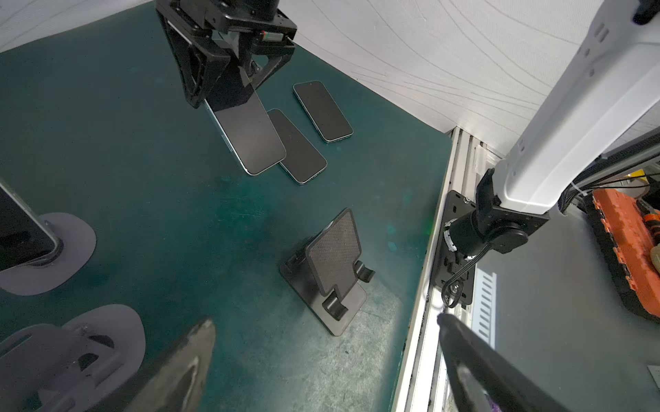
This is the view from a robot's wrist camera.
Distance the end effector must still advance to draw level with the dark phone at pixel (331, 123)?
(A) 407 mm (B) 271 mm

A

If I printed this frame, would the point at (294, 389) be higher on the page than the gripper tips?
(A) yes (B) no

B

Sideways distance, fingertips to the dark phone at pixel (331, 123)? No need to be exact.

Right by 9 mm.

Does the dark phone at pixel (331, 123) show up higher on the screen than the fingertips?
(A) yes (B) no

A

